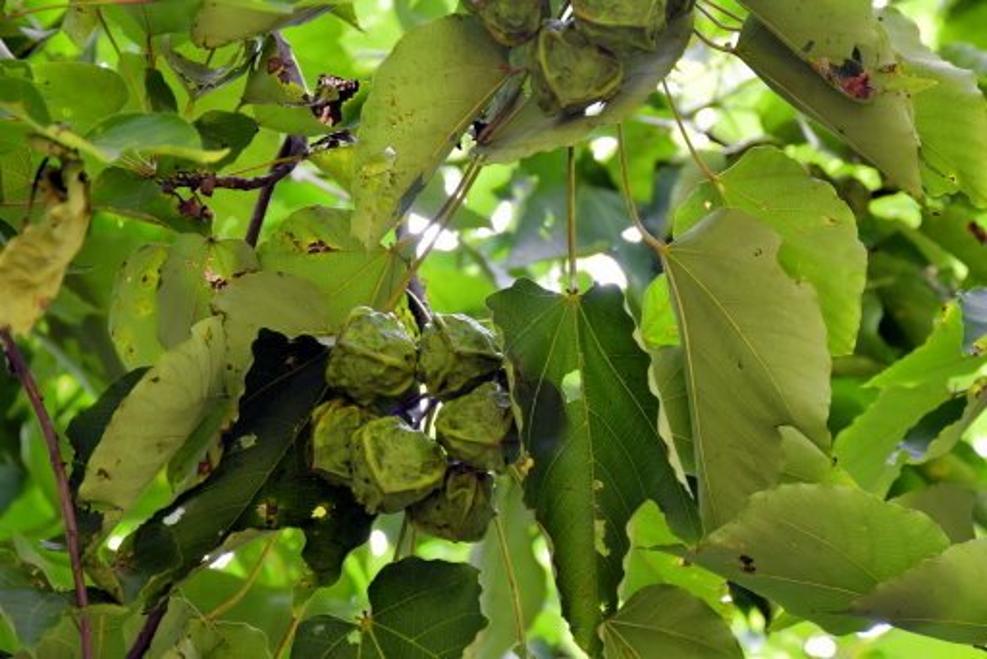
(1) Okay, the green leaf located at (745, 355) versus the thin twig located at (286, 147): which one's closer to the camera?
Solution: The green leaf is closest.
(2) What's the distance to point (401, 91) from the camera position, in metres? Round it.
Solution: Somewhere near 0.97 metres.
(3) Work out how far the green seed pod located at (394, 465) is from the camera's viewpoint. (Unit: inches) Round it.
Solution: 39 inches, roughly.
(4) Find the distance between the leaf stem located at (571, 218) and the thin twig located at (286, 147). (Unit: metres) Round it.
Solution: I'd say 0.20 metres.
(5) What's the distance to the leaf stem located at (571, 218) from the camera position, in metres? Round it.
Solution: It's about 1.06 metres away.
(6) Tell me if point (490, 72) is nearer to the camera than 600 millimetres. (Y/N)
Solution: N
